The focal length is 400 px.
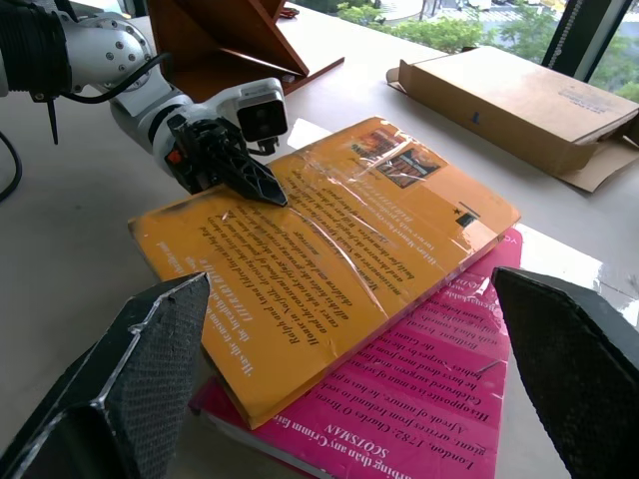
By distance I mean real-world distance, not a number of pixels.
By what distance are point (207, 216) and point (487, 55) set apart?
0.51 m

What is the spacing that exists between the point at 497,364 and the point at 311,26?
70.5cm

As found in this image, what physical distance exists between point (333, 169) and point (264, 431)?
0.20 meters

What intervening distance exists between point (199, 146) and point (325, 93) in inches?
11.97

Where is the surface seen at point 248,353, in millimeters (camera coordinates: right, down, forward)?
(-33, 57, 197)

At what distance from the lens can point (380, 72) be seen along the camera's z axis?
59.5cm

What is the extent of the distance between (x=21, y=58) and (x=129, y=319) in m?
0.29

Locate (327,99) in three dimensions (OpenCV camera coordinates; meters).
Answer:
(0.018, -0.189, 0.528)

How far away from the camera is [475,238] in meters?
0.27

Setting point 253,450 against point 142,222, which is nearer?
point 253,450

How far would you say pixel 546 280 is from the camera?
82mm

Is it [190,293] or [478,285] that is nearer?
[190,293]

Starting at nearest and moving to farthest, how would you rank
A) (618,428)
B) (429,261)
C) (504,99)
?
(618,428), (429,261), (504,99)

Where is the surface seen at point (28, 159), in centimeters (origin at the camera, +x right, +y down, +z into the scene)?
(-29.8, -8.4, 40.4)

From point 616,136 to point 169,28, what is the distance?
1.943 feet

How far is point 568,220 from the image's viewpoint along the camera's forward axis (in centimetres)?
36.7

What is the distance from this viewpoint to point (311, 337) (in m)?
0.21

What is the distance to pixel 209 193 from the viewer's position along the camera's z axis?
0.29 metres

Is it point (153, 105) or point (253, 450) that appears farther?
point (153, 105)

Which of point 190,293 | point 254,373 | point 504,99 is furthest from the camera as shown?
point 504,99

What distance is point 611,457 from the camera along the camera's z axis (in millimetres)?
61

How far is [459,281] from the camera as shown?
0.26m

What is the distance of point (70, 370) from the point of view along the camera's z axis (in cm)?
6.3
